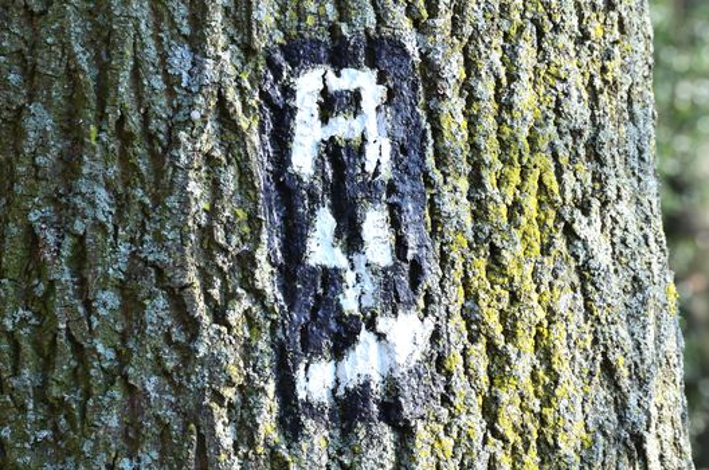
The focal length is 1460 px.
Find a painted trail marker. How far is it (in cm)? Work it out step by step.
Location: (345, 218)
Endpoints: (340, 46), (353, 414)
Size in the image = √((353 - 340)² + (414 - 46)²) = 368 px
Actual size ≈ 19.5 cm
Distance = focal length × actual size / size in the image = 1460 × 19.5 / 368 = 77.4 cm
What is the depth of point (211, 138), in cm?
75.4
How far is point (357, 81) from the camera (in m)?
0.78
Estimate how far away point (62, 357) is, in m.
0.76
